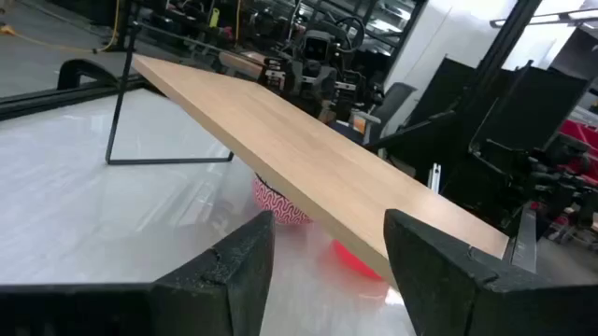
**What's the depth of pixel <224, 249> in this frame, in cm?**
7.4

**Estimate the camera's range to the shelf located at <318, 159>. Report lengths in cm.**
26.1

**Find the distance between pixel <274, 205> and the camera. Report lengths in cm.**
41.6

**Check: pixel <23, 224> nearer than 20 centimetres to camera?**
no

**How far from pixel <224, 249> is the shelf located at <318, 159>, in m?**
0.192

